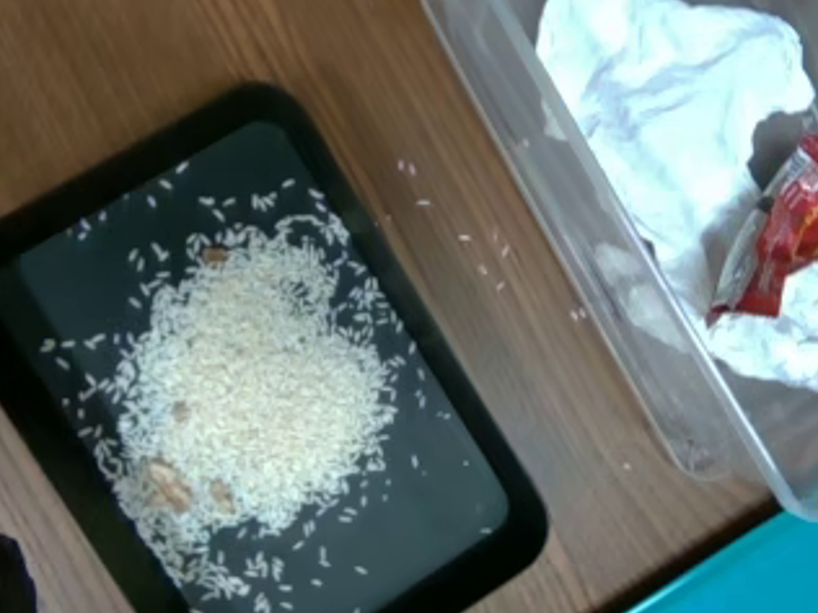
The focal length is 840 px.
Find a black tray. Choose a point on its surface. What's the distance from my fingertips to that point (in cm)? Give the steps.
Where the fingertips would meet: at (431, 586), depth ≈ 9.5 cm
Black tray: at (40, 275), depth ≈ 40.9 cm
Forward = object depth - fingertip depth = 40.9 - 9.5 = 31.4 cm
Right of the fingertips ≈ -19.5 cm
Down from the fingertips ≈ -4.0 cm
Straight-line distance = sqrt(forward^2 + right^2 + down^2) = sqrt(31.4^2 + (-19.5)^2 + (-4.0)^2) = 37.2 cm
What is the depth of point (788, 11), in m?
0.466
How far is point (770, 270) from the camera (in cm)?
41.6
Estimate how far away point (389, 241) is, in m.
0.441
